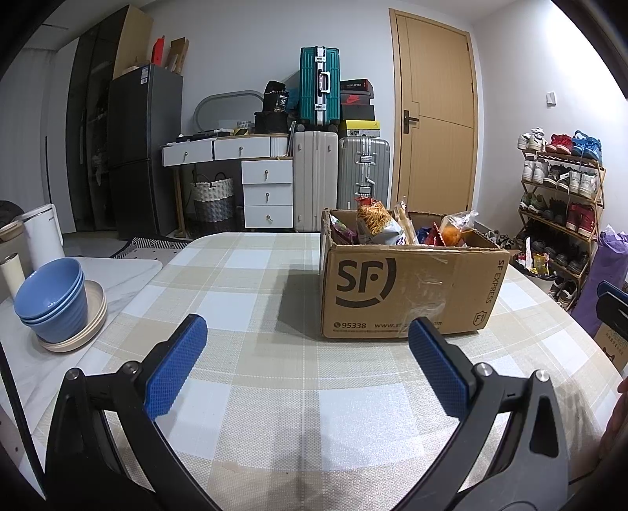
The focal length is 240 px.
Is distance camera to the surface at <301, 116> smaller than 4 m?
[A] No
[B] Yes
B

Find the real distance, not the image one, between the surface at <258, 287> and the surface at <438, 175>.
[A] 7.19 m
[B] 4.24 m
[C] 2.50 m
C

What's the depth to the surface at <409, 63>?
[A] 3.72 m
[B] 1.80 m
B

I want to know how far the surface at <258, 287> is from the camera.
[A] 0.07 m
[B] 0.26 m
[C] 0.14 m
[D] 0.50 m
D

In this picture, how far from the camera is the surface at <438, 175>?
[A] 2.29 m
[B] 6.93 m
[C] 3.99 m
A

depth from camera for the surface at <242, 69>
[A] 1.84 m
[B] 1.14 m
A

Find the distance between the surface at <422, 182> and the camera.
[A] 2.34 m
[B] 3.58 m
A

